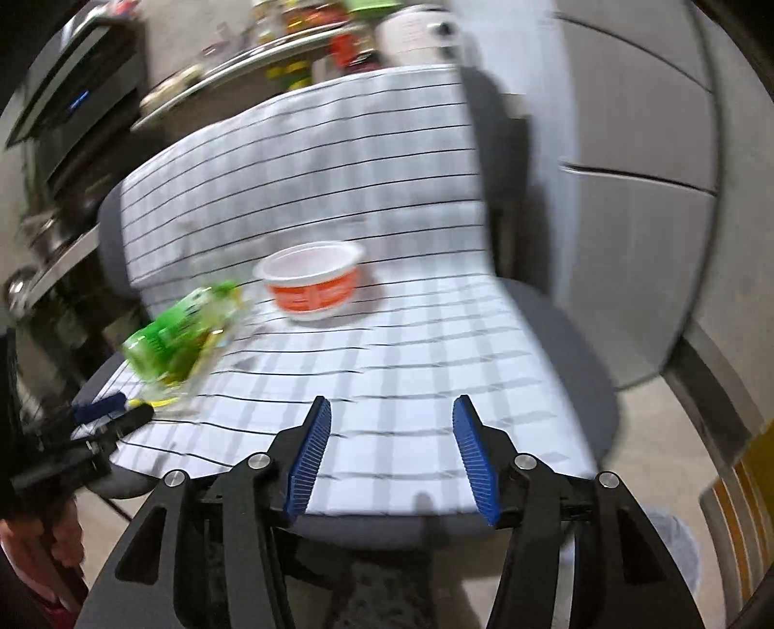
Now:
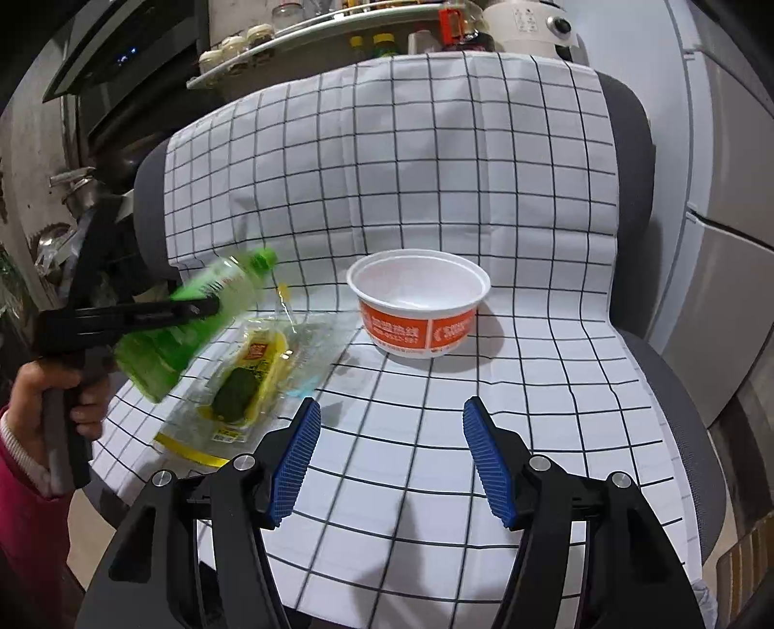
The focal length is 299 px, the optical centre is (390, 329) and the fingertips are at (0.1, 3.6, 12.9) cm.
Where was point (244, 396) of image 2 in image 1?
[190, 364]
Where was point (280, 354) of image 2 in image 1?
[213, 331]
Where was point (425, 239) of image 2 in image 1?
[320, 233]
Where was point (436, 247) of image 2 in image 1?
[329, 237]
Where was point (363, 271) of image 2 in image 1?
[272, 263]
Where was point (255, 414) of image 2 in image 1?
[195, 373]
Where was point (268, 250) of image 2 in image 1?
[207, 261]
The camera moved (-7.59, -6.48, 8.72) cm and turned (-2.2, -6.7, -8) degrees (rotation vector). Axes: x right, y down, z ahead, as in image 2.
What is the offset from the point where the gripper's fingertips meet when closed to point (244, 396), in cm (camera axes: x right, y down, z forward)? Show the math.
Same point in image 1: (190, 364)
Lens distortion: too large to triangulate
Depth ≈ 24.6 cm
Right of the camera ≈ -13.4 cm
Down from the camera ≈ 6.2 cm
Offset = (right, down, depth) − fingertips = (-13.4, 6.2, 24.6) − (0.1, 3.6, 12.9) = (-13.5, 2.6, 11.7) cm
Between the fingers? no
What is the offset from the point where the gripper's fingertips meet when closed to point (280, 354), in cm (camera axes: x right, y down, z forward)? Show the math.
Same point in image 1: (213, 331)
Lens distortion: too large to triangulate
Depth ≈ 28.9 cm
Right of the camera ≈ -11.1 cm
Down from the camera ≈ 2.6 cm
Offset = (right, down, depth) − fingertips = (-11.1, 2.6, 28.9) − (0.1, 3.6, 12.9) = (-11.2, -1.0, 16.0) cm
Between the fingers? no
